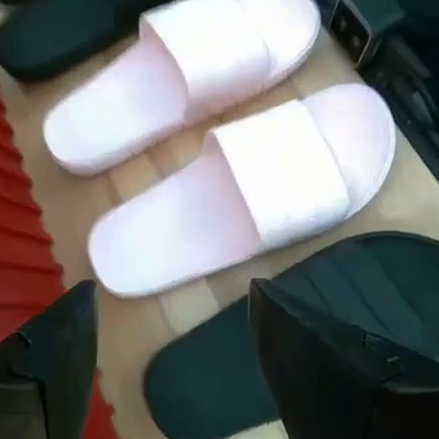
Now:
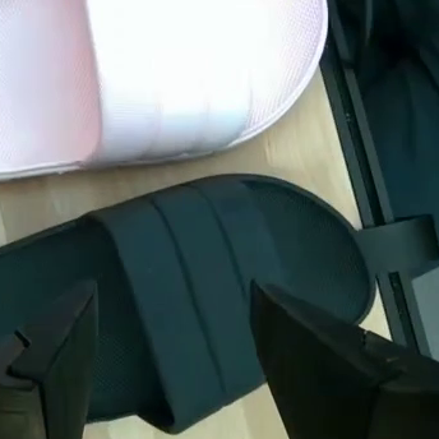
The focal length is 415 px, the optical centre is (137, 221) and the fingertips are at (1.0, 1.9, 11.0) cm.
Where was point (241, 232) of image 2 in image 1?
[362, 276]
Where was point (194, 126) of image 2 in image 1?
[313, 217]
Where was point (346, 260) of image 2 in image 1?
out of view
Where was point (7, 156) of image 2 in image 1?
[208, 260]
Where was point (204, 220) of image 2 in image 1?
[335, 273]
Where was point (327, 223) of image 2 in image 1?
[437, 254]
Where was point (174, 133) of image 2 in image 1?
[302, 223]
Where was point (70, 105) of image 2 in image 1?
[238, 222]
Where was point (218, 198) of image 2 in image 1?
[342, 257]
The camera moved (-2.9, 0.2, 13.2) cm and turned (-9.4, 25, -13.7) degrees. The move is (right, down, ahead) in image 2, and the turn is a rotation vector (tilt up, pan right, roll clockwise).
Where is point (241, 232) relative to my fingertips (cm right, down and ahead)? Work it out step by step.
Match in image 1: (362, 276)
Lens distortion: small
Corrected for the turn = (362, 276) rotated by (9.4, -25, 13.7) degrees = (153, 230)
Parallax in x = 153 − 241 = -88 px
Pixels from centre = 153 − 137 = 16 px
Depth = (focal length × move right − pixels from centre × move ahead) / parallax = (415 × (-2.9) − 16 × 13.2) / (-88) = (-1203.5 − 211.2) / (-88) = -1414.7 / (-88) = 16.1 cm
Right of the camera = (x − centre x) × depth / focal length = (241 − 137) × 16.1 / 415 = 4.0 cm
Down from the camera = (y − centre y) × depth / focal length = (232 − 221) × 16.1 / 415 = 0.4 cm
From the fingertips = (right, down, depth) − fingertips = (4.0, 0.4, 16.1) − (1.0, 1.9, 11.0) = (3.0, -1.5, 5.1) cm
Would the fingertips close on that exact spot? no
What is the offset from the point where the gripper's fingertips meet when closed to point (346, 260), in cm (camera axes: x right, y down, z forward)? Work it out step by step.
Match in image 1: out of view, so can't triangulate
Estimated depth ≈ 19.6 cm
Right of the camera = (x − centre x) × depth / focal length = (346 − 137) × 19.6 / 415 = 9.9 cm
Down from the camera = (y − centre y) × depth / focal length = (260 − 221) × 19.6 / 415 = 1.8 cm
From the fingertips = (right, down, depth) − fingertips = (9.9, 1.8, 19.6) − (1.0, 1.9, 11.0) = (8.9, -0.1, 8.6) cm
Would the fingertips close on that exact spot? no
